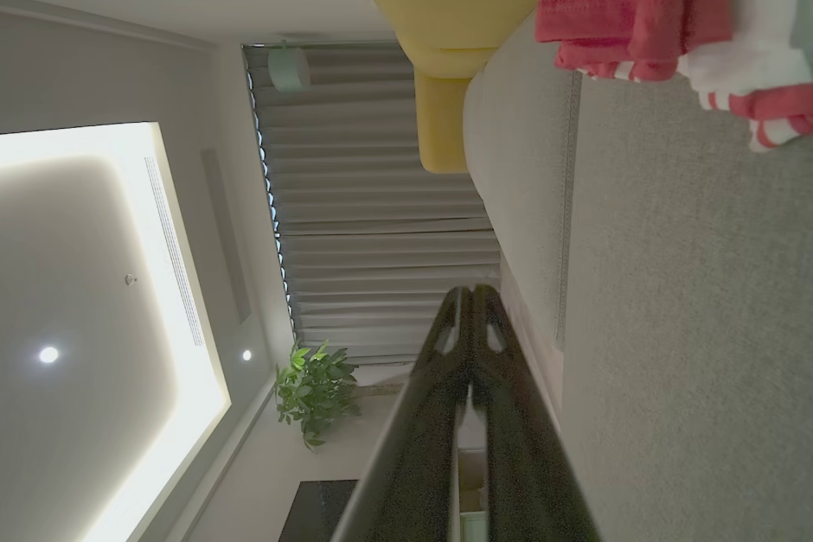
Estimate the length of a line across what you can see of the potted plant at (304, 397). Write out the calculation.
True size ≈ 54.6 cm
Opposite edges: (276, 402), (353, 390)
Size in the image = √((353 - 276)² + (402 - 390)²) = 78 px
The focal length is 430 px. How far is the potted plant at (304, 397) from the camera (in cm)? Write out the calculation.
Depth = focal length · true size / size in the image = 430 · 54.6 / 78 = 301.0 cm
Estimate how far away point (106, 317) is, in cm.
201.5
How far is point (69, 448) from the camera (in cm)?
184.4
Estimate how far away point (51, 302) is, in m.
1.750
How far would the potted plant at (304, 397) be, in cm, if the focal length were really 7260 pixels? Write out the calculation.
Depth = focal length · true size / size in the image = 7260 · 54.6 / 78 = 5082.0 cm
